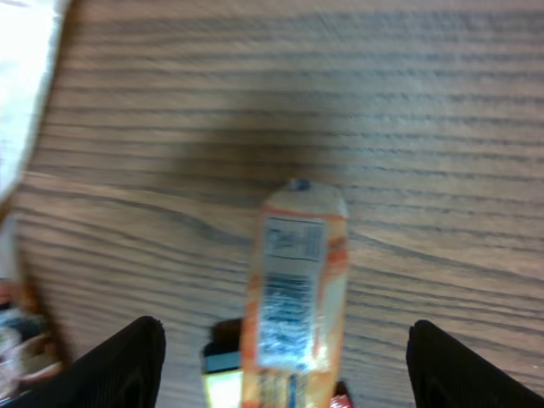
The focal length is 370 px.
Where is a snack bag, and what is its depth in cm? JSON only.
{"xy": [292, 333], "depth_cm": 10.4}
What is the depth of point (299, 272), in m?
0.101
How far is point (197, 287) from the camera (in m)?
0.157
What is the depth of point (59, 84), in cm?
14.8
